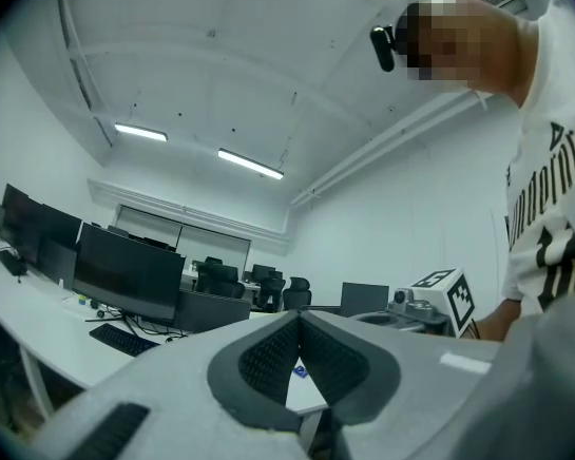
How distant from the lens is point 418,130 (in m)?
1.26

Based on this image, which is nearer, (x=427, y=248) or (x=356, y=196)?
(x=427, y=248)

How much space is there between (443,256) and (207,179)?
4484mm

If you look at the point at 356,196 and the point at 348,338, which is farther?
the point at 356,196

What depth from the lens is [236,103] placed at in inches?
83.77

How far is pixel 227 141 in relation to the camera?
294.4 cm

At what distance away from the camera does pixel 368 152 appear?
1963mm

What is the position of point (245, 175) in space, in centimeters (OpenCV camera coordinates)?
(-105.2, -134.8, 379.8)

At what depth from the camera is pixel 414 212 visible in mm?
1485

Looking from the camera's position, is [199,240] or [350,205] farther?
[199,240]

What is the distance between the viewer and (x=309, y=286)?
208.9cm

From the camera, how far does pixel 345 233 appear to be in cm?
247.1

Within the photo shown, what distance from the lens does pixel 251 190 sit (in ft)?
12.96

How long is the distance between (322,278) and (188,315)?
2.30 m

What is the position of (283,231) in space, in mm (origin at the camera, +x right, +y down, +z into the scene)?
(-107, 39, 3969)

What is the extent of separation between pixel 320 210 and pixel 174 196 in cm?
335.9

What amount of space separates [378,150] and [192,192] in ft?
12.52

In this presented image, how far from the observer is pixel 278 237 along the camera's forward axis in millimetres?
4236

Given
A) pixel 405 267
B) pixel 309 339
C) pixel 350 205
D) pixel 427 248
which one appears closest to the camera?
pixel 309 339

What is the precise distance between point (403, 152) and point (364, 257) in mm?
1576

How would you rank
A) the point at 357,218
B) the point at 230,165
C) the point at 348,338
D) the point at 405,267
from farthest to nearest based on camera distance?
the point at 230,165, the point at 357,218, the point at 405,267, the point at 348,338

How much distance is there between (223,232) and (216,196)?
0.95 meters

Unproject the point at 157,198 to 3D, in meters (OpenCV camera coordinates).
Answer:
(-2.830, -0.685, 2.942)
